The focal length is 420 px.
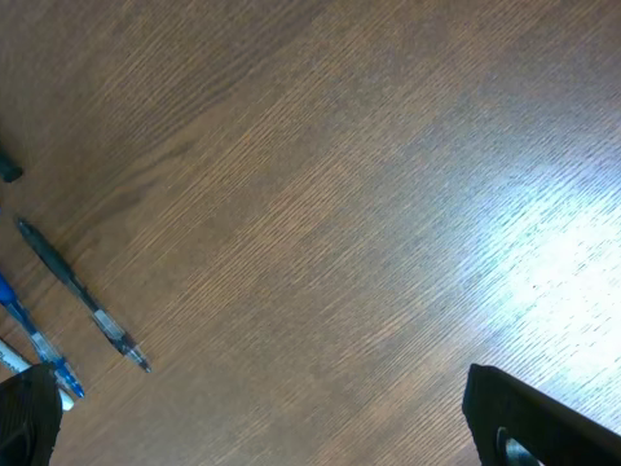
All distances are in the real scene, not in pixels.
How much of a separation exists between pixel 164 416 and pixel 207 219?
5.98 inches

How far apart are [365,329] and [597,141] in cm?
19.2

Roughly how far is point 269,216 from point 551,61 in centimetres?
20.5

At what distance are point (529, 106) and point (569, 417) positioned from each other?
258 mm

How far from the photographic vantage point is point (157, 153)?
281 millimetres

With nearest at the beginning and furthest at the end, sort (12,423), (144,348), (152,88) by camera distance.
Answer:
(12,423), (152,88), (144,348)

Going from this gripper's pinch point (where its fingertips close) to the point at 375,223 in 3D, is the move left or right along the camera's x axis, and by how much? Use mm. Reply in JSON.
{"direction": "right", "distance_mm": 53}

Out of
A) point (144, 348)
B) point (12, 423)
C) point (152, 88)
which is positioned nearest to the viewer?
point (12, 423)

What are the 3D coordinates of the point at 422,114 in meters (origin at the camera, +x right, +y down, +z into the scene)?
(0.072, -0.077, 0.283)

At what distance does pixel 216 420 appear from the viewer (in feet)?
1.00

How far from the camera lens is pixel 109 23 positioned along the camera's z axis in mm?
270

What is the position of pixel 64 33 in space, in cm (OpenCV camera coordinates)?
(-16.9, -13.8, 27.0)

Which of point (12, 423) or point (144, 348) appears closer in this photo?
point (12, 423)

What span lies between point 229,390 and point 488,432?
0.24 metres

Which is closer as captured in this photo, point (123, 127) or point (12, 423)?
point (12, 423)

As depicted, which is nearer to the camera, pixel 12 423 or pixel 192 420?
pixel 12 423

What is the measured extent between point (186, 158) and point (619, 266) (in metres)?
0.30

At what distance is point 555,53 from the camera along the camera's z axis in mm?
281

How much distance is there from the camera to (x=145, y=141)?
0.28 meters

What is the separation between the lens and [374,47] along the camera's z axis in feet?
0.91

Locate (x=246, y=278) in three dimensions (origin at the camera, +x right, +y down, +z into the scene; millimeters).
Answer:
(-45, 32, 293)

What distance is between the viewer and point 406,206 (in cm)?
29.0

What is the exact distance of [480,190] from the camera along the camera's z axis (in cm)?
28.9

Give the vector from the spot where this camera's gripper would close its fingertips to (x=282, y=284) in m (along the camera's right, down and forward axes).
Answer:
(-0.010, 0.001, 0.199)

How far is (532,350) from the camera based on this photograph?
0.30 m

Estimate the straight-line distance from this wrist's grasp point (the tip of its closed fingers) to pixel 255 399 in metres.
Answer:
0.23

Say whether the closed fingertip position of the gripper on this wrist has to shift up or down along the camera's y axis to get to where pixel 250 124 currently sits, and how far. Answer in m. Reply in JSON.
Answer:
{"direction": "up", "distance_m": 0.107}
